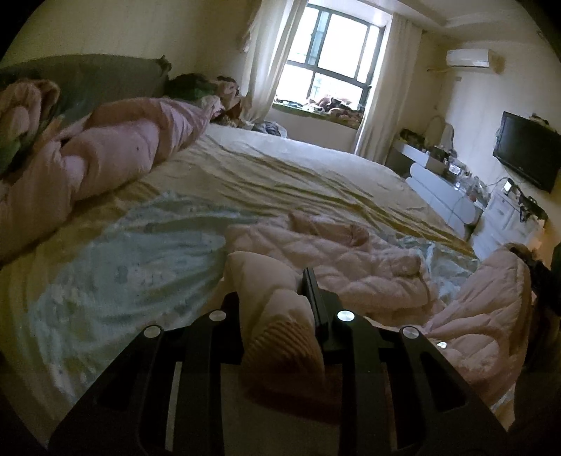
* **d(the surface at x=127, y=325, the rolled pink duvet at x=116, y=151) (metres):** 0.522
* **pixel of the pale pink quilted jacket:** x=337, y=267
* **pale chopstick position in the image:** No pale chopstick in this image
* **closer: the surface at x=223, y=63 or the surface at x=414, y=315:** surface at x=414, y=315
